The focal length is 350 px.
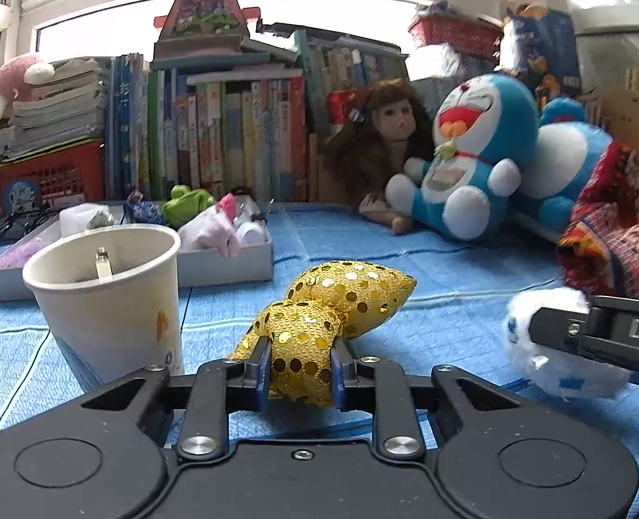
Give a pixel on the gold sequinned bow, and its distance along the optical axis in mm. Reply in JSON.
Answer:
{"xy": [328, 312], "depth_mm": 161}

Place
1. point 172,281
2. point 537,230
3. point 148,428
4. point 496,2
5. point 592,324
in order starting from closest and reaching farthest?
point 148,428
point 592,324
point 172,281
point 537,230
point 496,2

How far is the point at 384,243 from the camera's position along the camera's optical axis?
1.337ft

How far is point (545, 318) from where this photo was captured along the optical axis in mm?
127

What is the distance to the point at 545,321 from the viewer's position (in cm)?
12.7

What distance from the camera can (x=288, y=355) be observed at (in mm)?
134

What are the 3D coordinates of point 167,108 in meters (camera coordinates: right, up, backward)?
(-0.260, 0.262, -0.519)

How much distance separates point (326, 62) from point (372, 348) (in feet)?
1.841

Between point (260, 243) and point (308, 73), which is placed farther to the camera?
point (308, 73)

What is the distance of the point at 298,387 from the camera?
13.2 cm

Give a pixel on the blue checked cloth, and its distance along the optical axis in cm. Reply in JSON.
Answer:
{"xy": [444, 271], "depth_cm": 33.3}

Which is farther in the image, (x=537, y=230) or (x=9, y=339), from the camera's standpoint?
(x=537, y=230)

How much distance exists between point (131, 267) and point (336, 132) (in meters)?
0.492

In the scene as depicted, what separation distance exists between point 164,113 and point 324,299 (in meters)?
0.514

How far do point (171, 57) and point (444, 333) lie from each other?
23.48 inches

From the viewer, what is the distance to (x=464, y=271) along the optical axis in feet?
1.085

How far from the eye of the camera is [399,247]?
0.392 m

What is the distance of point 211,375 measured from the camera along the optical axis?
3.48 inches

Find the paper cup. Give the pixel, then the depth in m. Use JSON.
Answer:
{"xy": [110, 298], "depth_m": 0.107}

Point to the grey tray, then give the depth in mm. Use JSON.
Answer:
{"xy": [226, 266], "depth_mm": 288}

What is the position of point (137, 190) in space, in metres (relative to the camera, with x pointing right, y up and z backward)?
(-0.312, 0.120, -0.532)
